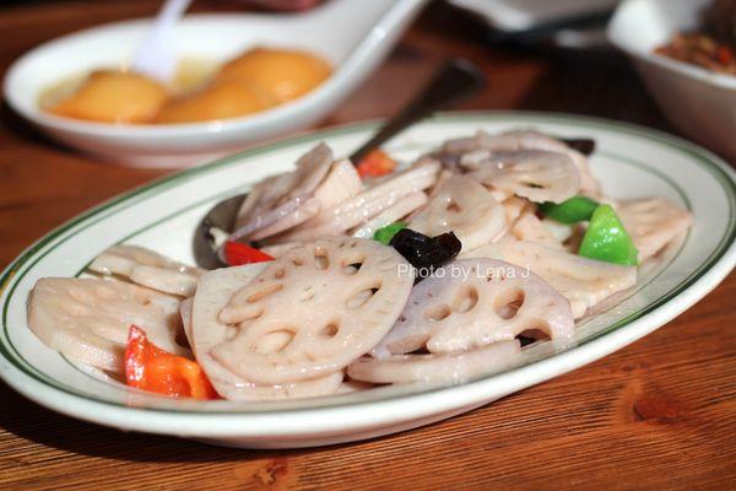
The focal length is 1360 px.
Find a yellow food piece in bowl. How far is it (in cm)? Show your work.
Location: (216, 103)
Endpoints: (156, 117), (269, 95)
Size in pixels = √((269 - 156)² + (117 - 95)²) = 115 px
Real size ≈ 5.7 cm
Distance = focal length × real size / size in pixels = 1360 × 5.7 / 115 = 67.4 cm
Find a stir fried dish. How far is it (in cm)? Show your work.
Location: (367, 278)
Endpoints: (38, 336), (686, 214)
Size in pixels = √((686 - 38)² + (336 - 214)²) = 659 px
Real size ≈ 21.2 cm
Distance = focal length × real size / size in pixels = 1360 × 21.2 / 659 = 43.8 cm
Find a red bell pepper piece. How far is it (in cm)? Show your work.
Location: (163, 370)
Endpoints: (125, 350), (217, 398)
Size in pixels = √((217 - 125)² + (398 - 350)²) = 104 px
Real size ≈ 3.2 cm
Distance = focal length × real size / size in pixels = 1360 × 3.2 / 104 = 41.8 cm
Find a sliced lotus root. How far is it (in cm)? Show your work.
Location: (313, 311)
Endpoints: (217, 360), (404, 262)
Size in pixels = √((404 - 217)² + (360 - 262)²) = 211 px
Real size ≈ 6.4 cm
Distance = focal length × real size / size in pixels = 1360 × 6.4 / 211 = 41.3 cm
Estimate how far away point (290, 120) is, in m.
0.65
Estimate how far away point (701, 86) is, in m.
0.56
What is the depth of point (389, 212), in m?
0.48
